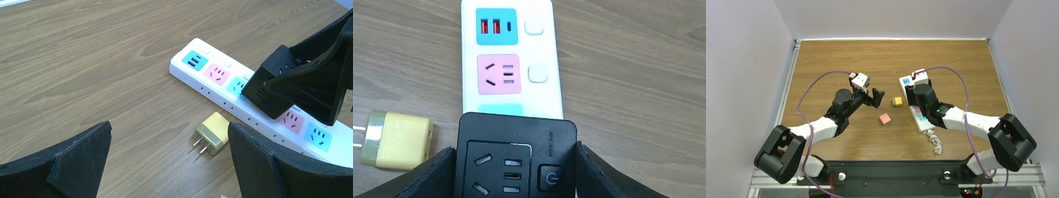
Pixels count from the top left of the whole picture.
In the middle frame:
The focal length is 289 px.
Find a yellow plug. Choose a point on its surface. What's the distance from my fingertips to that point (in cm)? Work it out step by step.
Where the fingertips would meet: at (515, 153), depth ≈ 14.9 cm
Yellow plug: at (397, 140), depth ≈ 20.9 cm
Ahead = object depth − fingertip depth = 20.9 − 14.9 = 6.0 cm
Right of the fingertips ≈ -8.8 cm
Down from the fingertips ≈ -0.1 cm
Total distance = √(ahead² + right² + down²) = √(6.0² + (-8.8)² + (-0.1)²) = 10.7 cm
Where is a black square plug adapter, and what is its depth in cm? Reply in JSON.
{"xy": [513, 185], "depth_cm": 13.2}
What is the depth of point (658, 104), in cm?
27.5
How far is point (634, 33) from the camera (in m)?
0.29
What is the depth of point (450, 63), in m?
0.26
